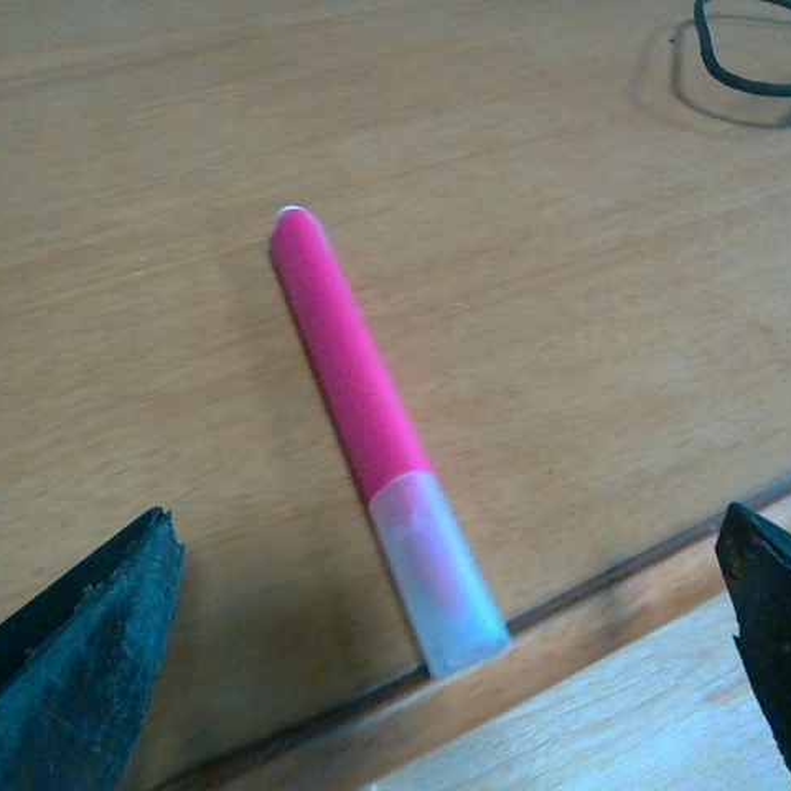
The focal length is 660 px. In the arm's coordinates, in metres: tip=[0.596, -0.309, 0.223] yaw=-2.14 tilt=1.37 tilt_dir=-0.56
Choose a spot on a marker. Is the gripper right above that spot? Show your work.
Marker: at (452, 661)
Going straight down, the gripper lands at: (428, 620)
Error right in the image ≈ 0.004 m
Error up in the image ≈ -0.007 m
Image right, in the arm's axes = (cos(yaw), sin(yaw)) = (cos(-2.14), sin(-2.14)) = (-0.539, -0.842)
Image up, in the arm's axes = (-sin(yaw), cos(yaw)) = (0.842, -0.539)
Move = error right × image right + error up × image up = 0.004 × (-0.539, -0.842) + (-0.007) × (0.842, -0.539) = (-0.008, 0.000) m
New position = tip + move = (0.596, -0.309) + (-0.008, 0.000) = (0.588, -0.309) m
Distance to move = √((-0.008)² + 0.000²) = 0.008 m
Lined up (within 0.02 m)? 0.008 < 0.02, so yes
